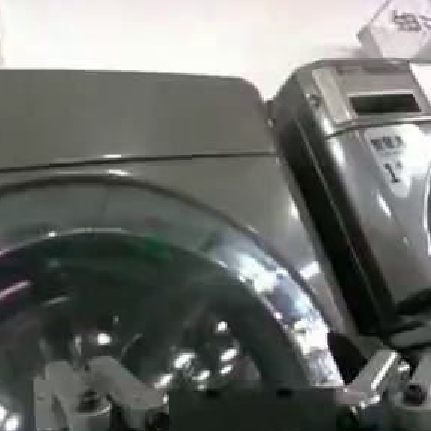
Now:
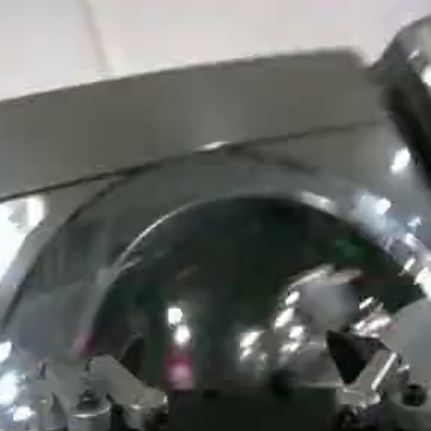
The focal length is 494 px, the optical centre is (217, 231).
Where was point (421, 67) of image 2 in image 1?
[314, 106]
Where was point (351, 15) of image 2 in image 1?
[267, 57]
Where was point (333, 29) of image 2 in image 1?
[248, 67]
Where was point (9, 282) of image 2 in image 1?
out of view
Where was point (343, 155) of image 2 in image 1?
[230, 183]
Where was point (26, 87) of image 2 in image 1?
out of view
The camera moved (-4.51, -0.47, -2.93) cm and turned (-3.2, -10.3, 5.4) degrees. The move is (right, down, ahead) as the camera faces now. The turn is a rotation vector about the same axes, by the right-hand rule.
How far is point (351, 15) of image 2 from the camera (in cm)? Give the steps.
In image 1: (267, 57)
Lens distortion: small
Without the rotation = (267, 57) rotated by (3.2, 10.3, -5.4) degrees = (342, 10)
Disparity in x = 342 - 351 = -9 px, too small to triangulate
Depth by eye: about 192.9 cm
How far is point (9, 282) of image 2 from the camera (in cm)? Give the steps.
In image 1: out of view, so can't triangulate
Depth by eye: about 50.0 cm
